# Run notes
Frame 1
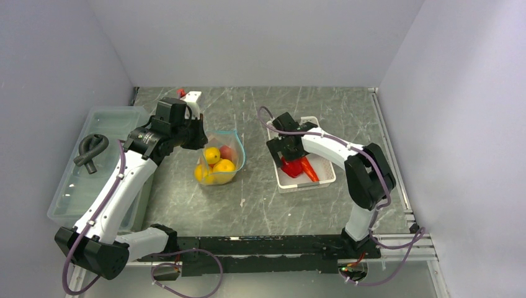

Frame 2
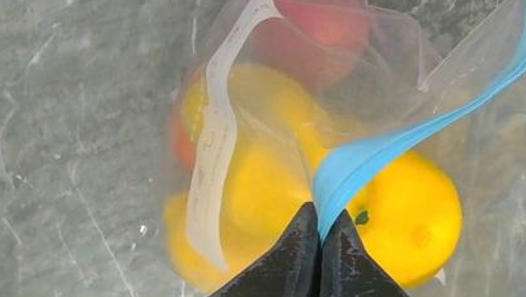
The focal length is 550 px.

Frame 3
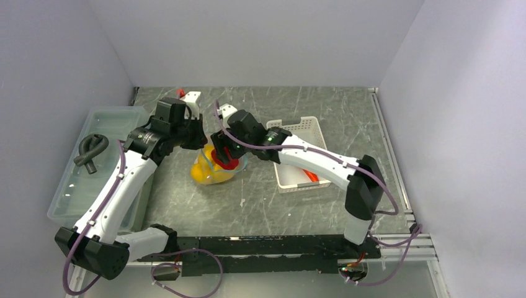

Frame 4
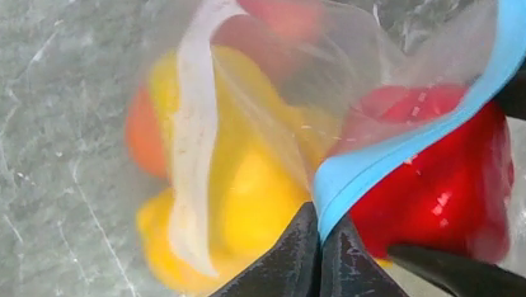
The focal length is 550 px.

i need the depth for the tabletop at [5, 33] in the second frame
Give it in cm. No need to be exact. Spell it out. thirty-seven centimetres
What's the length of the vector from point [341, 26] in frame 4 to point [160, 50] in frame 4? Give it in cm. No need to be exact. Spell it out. twelve centimetres
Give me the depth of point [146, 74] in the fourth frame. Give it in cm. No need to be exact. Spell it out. thirty-eight centimetres
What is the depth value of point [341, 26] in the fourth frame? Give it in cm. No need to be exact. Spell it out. thirty-eight centimetres
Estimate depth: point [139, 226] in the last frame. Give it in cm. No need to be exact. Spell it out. thirty-eight centimetres
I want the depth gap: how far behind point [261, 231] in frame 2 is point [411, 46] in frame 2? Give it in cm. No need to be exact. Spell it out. seventeen centimetres
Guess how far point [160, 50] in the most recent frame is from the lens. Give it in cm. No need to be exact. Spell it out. thirty-eight centimetres
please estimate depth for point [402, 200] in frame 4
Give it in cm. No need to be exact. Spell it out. eighteen centimetres
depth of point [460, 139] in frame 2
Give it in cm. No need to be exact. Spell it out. thirty-nine centimetres
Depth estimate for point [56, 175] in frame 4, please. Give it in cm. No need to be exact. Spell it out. thirty-eight centimetres
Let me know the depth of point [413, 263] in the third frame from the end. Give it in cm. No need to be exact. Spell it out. twenty-five centimetres
